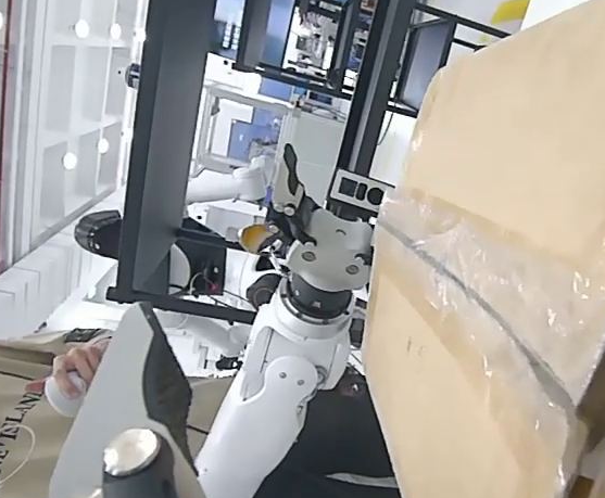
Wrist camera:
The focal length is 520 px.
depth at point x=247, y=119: 480.6 centimeters.
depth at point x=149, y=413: 9.6 centimeters.
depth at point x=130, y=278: 94.1 centimeters.
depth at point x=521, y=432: 15.0 centimeters.
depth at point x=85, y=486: 8.9 centimeters.
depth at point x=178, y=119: 101.2 centimeters.
